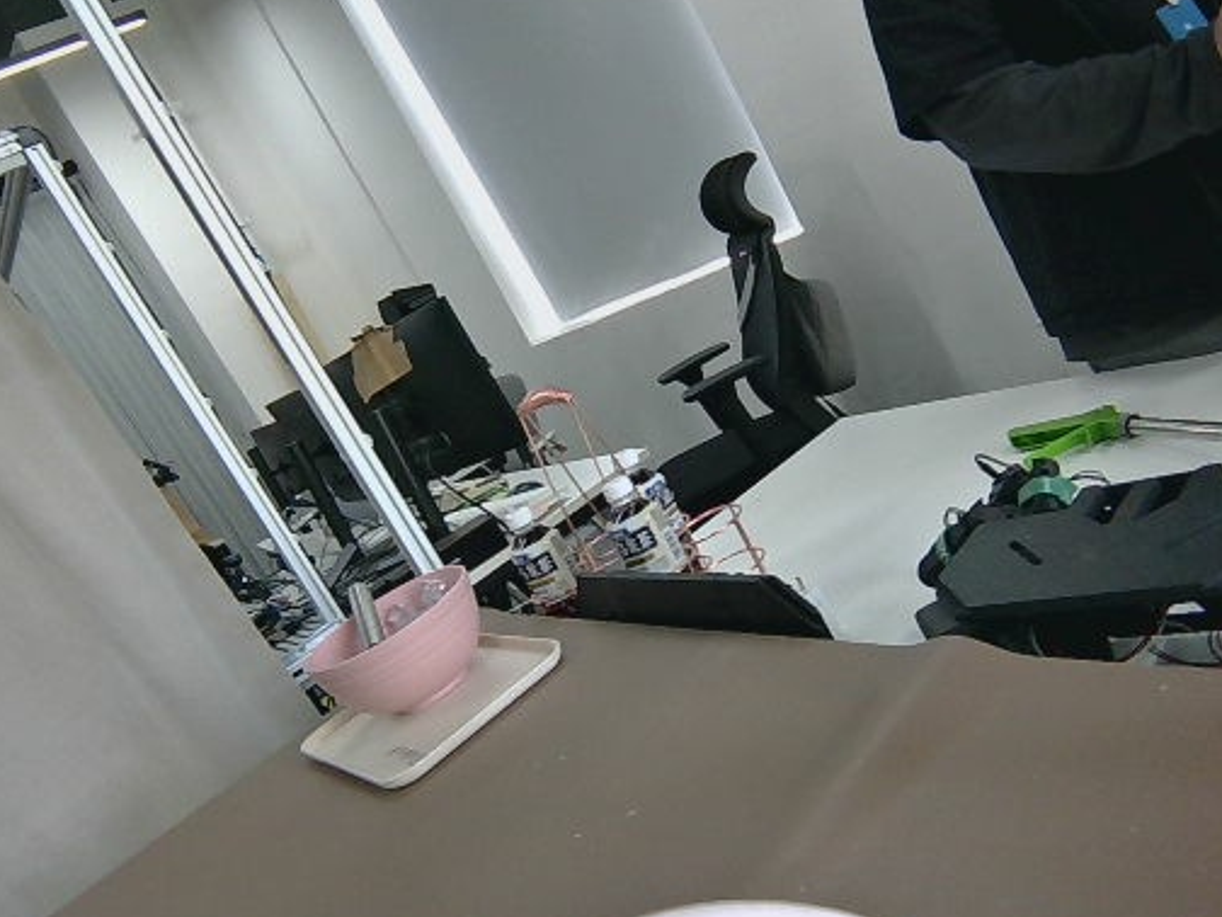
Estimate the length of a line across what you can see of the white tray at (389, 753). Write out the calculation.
Physical size: about 25.7 cm
Opposite edges: (335, 767), (557, 648)
Size in the image = sqrt((557 - 335)^2 + (767 - 648)^2) = 252 px
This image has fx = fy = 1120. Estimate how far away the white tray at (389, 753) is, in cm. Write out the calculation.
Distance from the camera = focal length * physical size / size in the image = 1120 * 25.7 / 252 = 114.2 cm
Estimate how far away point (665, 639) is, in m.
1.02
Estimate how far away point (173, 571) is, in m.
1.84
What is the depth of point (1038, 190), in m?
1.32
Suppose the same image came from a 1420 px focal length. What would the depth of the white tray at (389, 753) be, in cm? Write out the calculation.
Distance from the camera = focal length * physical size / size in the image = 1420 * 25.7 / 252 = 144.8 cm
